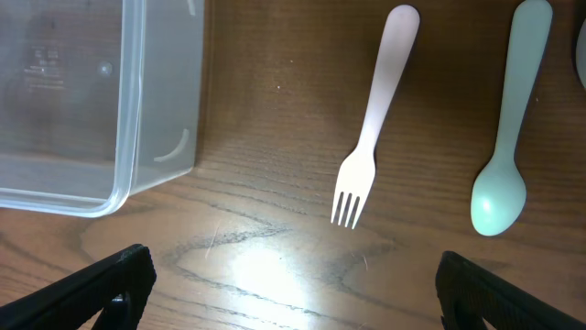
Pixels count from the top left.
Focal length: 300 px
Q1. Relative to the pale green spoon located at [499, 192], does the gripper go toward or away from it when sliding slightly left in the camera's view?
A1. away from

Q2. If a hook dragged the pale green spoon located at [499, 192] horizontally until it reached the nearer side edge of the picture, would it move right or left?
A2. right

